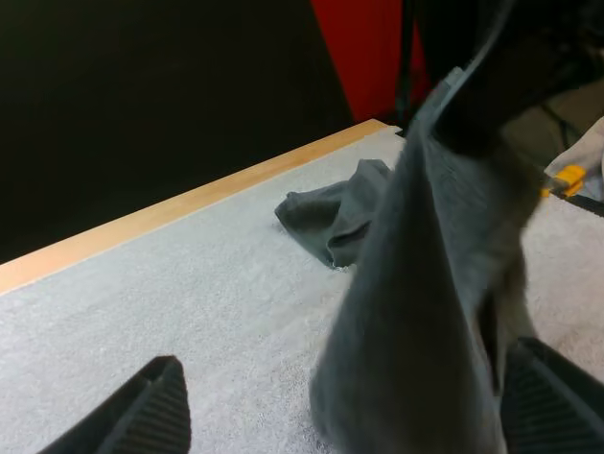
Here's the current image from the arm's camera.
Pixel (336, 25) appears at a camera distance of 1001 millimeters.
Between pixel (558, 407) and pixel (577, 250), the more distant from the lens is pixel (577, 250).
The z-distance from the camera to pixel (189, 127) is 866 millimeters.
